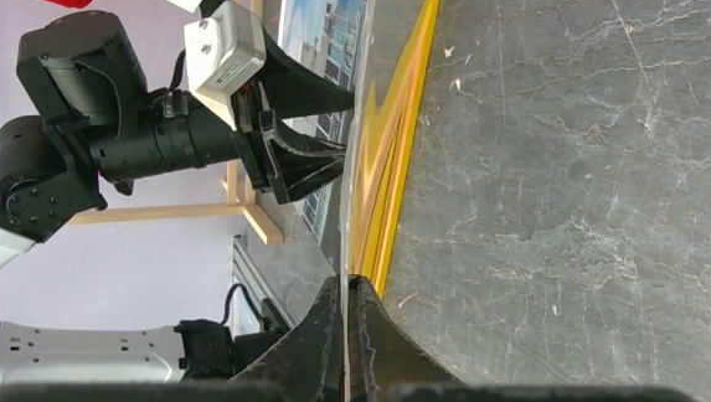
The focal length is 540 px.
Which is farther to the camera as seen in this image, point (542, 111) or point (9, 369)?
point (9, 369)

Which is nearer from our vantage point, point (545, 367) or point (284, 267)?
point (545, 367)

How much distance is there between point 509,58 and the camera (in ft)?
1.025

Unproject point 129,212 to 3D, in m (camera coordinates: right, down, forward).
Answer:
(-0.322, 0.017, 0.762)

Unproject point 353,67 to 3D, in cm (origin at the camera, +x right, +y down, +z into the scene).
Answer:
(-0.2, -12.0, 49.0)

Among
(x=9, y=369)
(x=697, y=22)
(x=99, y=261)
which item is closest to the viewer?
(x=697, y=22)

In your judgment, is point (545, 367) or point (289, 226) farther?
point (289, 226)

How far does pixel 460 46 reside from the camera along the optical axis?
0.353 metres

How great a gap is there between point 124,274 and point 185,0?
2.264ft

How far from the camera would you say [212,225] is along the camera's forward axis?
0.947m

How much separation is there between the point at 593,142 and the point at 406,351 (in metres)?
0.209

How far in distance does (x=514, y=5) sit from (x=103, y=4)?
64.8 centimetres

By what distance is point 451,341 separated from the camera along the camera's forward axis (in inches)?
14.69

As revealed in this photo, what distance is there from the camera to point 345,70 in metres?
0.505

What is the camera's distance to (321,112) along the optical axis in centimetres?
46.0

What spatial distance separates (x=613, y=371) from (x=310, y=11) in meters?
0.462

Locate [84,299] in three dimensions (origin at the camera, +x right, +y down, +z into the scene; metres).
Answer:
(-0.455, 0.166, 0.889)

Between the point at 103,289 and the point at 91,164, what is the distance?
1.941 ft

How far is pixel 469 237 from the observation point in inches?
13.80

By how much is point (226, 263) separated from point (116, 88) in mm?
663

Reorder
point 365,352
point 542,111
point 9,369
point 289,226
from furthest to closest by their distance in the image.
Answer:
point 289,226 > point 9,369 > point 542,111 > point 365,352

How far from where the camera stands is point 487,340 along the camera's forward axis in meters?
0.338

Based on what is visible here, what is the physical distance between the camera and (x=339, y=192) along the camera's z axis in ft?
1.729
